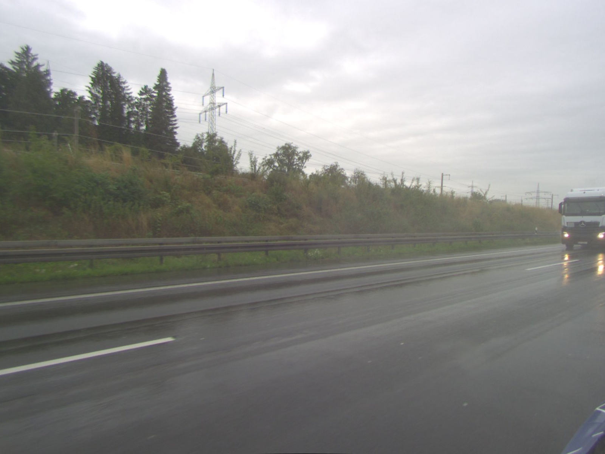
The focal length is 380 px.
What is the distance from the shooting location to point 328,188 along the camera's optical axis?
24828mm

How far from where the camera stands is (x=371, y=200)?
28041 mm

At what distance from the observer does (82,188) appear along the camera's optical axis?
47.7 feet

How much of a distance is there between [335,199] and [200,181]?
851cm

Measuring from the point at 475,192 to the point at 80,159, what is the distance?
37208 millimetres

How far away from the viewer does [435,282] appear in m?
8.82

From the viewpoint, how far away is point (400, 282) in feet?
28.5

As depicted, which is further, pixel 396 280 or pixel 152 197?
pixel 152 197

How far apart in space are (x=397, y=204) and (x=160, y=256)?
21.2 m

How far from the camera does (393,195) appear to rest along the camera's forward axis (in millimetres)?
29962

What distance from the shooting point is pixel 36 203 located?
45.1ft

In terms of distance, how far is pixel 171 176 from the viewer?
60.0ft

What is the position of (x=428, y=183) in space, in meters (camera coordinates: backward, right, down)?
(-33.90, 11.44, -3.83)

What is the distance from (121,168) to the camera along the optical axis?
18.3m

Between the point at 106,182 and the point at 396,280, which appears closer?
the point at 396,280

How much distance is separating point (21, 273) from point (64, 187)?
566 cm

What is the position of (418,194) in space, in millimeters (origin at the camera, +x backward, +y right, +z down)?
(-32725, 10169, -2768)

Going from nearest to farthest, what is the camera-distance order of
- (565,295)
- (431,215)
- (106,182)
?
(565,295)
(106,182)
(431,215)

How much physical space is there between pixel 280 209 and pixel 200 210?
6.09 m

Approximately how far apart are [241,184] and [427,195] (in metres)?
19.2

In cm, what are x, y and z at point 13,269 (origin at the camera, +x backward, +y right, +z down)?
(-934, -711, 102)

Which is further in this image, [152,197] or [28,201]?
[152,197]

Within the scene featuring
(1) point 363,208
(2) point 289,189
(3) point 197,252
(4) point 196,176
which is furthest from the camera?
(1) point 363,208
